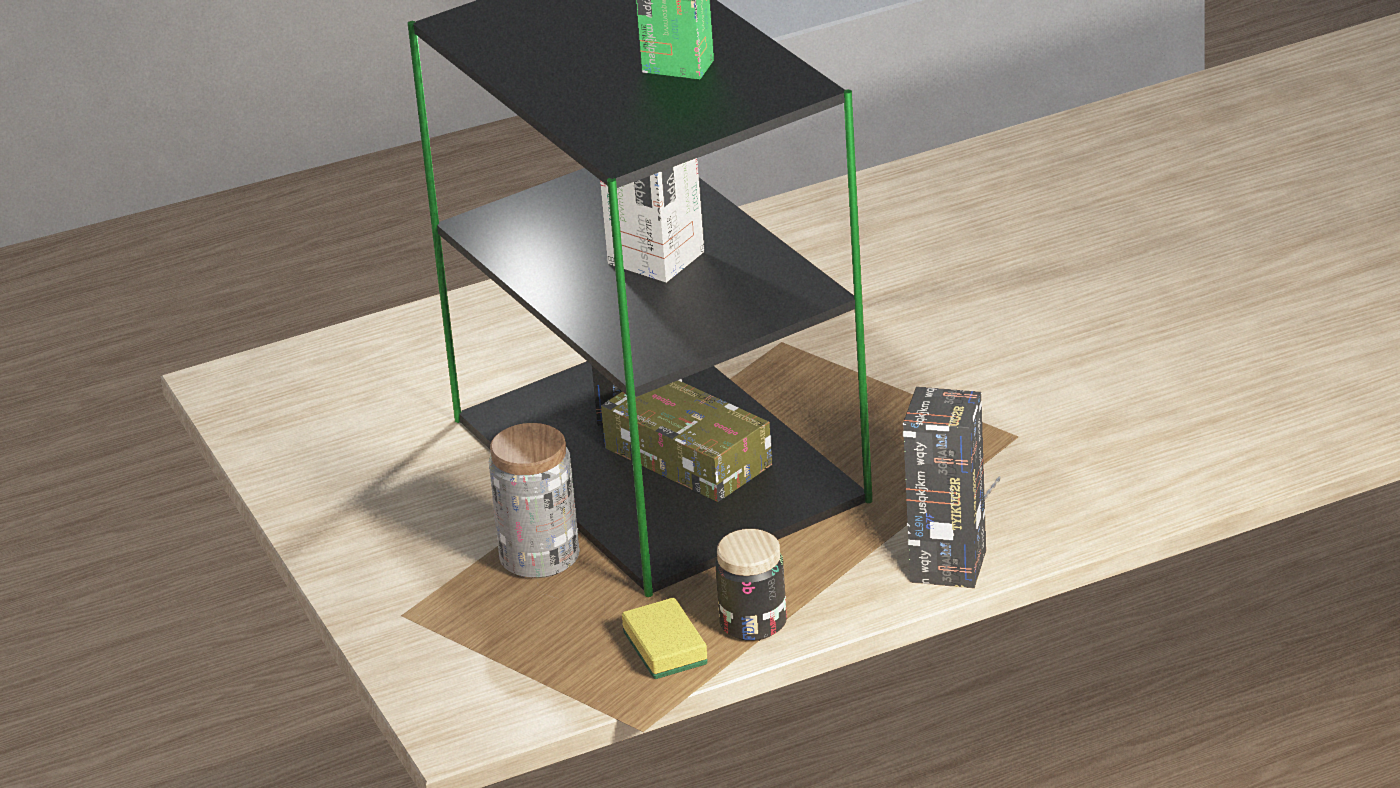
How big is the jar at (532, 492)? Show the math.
Physical span ≈ 16.2 cm
Endpoints: (525, 423), (542, 577)
Span in the image = √((542 - 525)² + (577 - 423)²) = 155 px
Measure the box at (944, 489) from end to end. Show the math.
Physical span ≈ 21.1 cm
Endpoints: (941, 389), (947, 585)
Span in the image = √((947 - 941)² + (585 - 389)²) = 196 px
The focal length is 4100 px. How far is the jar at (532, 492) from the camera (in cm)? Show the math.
Depth = focal length × physical span / span in the image = 4100 × 16.2 / 155 = 428.5 cm
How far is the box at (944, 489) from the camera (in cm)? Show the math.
Depth = focal length × physical span / span in the image = 4100 × 21.1 / 196 = 441.4 cm
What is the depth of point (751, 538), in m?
4.139
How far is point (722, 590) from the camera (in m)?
4.135
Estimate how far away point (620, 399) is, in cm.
441.6
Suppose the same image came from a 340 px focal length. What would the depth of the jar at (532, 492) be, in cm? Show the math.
Depth = focal length × physical span / span in the image = 340 × 16.2 / 155 = 35.5 cm
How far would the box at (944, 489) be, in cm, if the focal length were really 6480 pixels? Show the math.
Depth = focal length × physical span / span in the image = 6480 × 21.1 / 196 = 697.6 cm
